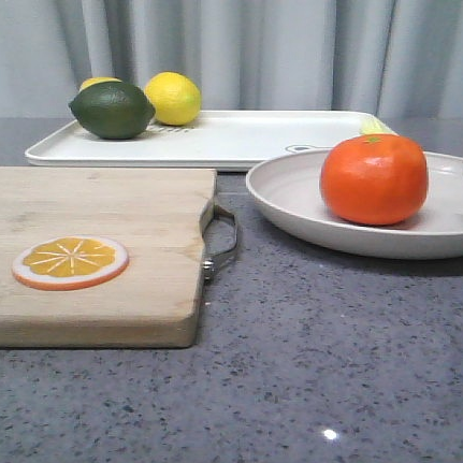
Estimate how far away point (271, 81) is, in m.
0.768
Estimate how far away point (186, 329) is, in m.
0.233
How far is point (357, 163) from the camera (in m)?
0.332
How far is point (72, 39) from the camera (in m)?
0.783
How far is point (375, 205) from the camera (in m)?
0.331
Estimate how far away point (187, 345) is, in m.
0.234
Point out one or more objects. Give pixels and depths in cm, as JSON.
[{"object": "green lime", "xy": [109, 110], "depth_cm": 57.4}]
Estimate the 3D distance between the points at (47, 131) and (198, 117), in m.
0.224
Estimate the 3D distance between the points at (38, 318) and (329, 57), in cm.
62.5
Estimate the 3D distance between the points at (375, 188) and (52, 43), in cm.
57.1
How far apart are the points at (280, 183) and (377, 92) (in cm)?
40.0
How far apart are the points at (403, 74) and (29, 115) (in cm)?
53.3
